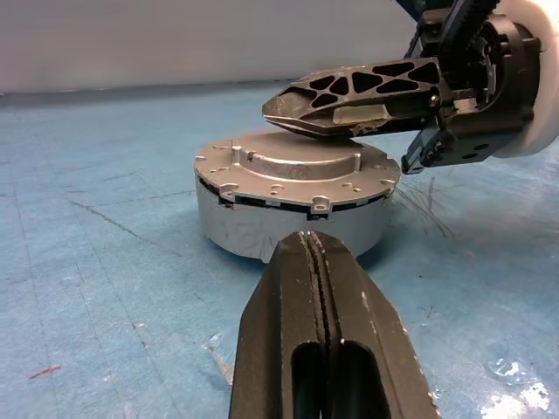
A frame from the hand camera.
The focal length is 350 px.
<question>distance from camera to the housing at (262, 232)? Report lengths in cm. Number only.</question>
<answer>13.3</answer>
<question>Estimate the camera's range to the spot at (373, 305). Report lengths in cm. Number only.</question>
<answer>6.8</answer>
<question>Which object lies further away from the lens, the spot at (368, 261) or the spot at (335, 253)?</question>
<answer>spot at (368, 261)</answer>
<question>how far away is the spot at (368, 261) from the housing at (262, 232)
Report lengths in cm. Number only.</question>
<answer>5.7</answer>
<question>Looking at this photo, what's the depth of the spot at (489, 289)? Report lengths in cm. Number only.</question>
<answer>14.6</answer>
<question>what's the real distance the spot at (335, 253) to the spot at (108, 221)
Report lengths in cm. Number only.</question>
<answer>14.5</answer>
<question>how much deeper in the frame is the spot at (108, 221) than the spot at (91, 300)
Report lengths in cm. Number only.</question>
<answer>5.3</answer>
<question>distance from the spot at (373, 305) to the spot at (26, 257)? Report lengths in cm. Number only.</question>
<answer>15.5</answer>
